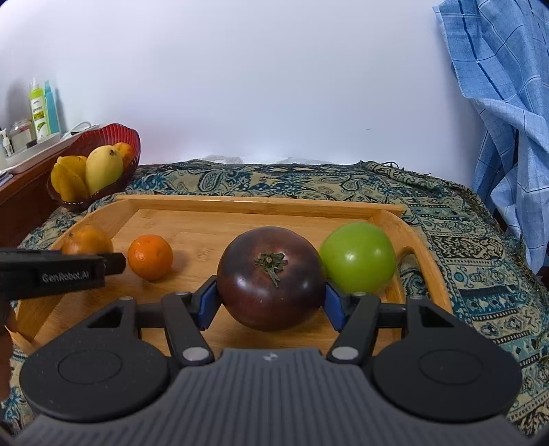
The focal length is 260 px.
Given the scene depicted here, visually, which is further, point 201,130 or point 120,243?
point 201,130

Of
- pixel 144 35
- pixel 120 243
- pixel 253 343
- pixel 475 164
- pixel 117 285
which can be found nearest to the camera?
pixel 253 343

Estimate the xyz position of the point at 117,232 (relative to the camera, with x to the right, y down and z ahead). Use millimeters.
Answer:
(-192, 17, 277)

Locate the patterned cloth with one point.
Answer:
(446, 220)

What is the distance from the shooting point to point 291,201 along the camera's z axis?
11.36 inches

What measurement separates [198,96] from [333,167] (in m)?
0.339

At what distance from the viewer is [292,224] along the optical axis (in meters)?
0.275

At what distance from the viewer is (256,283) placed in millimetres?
114

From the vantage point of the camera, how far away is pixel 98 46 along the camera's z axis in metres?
0.450

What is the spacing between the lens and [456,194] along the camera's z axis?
346 mm

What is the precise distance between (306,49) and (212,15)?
0.220 m

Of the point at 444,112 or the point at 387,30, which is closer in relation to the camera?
the point at 387,30

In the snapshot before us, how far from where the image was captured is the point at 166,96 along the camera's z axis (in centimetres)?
52.4

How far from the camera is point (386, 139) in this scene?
0.512 m

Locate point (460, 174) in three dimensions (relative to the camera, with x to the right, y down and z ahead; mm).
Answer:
(478, -111, 515)

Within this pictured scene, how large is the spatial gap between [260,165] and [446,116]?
1.462 ft

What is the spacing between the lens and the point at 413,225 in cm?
27.8

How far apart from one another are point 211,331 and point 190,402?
13.9 cm
